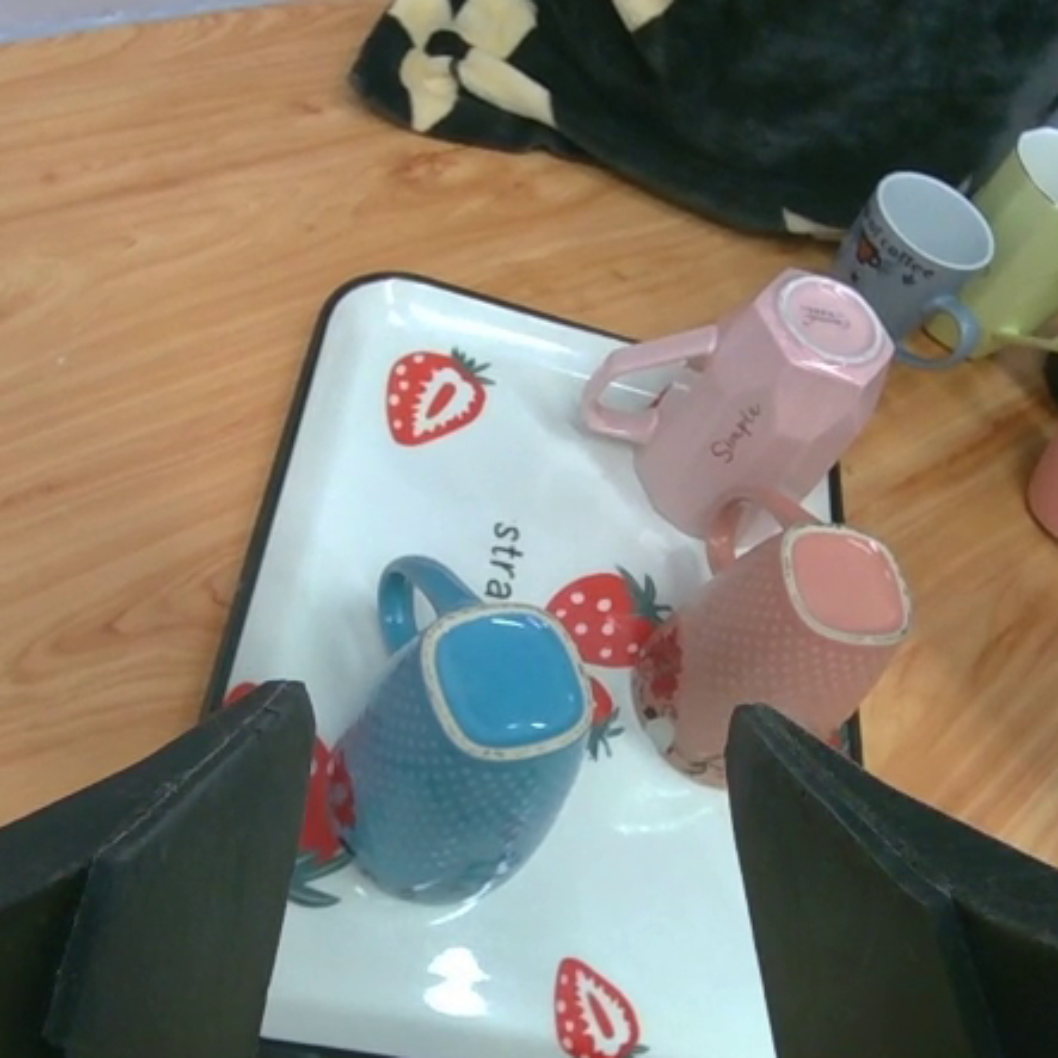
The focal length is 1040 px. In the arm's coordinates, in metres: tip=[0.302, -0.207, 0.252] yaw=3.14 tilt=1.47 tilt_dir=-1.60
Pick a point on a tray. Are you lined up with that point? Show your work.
Tray: pixel (416, 989)
Where the gripper would land, going straight down: (335, 1020)
Offset right in the image ≈ 0.027 m
Offset up in the image ≈ 0.012 m
Image right, in the arm's axes = (cos(yaw), sin(yaw)) = (cos(3.14), sin(3.14)) = (-1.000, 0.002)
Image up, in the arm's axes = (-sin(yaw), cos(yaw)) = (-0.002, -1.000)
Move = offset right × image right + offset up × image up = 0.027 × (-1.000, 0.002) + 0.012 × (-0.002, -1.000) = (-0.027, -0.012) m
Goal = tip + move = (0.302, -0.207) + (-0.027, -0.012) = (0.275, -0.219) m
Distance to move = √((-0.027)² + (-0.012)²) = 0.030 m
Lined up (within 0.02 m)? 0.030 ≥ 0.02, so no
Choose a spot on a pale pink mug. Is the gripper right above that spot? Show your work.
Pale pink mug: pixel (789, 634)
Where the gripper would land, going straight down: (335, 1020)
Offset right in the image ≈ 0.132 m
Offset up in the image ≈ 0.116 m
Image right, in the arm's axes = (cos(yaw), sin(yaw)) = (cos(3.14), sin(3.14)) = (-1.000, 0.002)
Image up, in the arm's axes = (-sin(yaw), cos(yaw)) = (-0.002, -1.000)
Move = offset right × image right + offset up × image up = 0.132 × (-1.000, 0.002) + 0.116 × (-0.002, -1.000) = (-0.132, -0.116) m
Goal = tip + move = (0.302, -0.207) + (-0.132, -0.116) = (0.170, -0.323) m
Distance to move = √((-0.132)² + (-0.116)²) = 0.176 m
Lined up (within 0.02 m)? 0.176 ≥ 0.02, so no
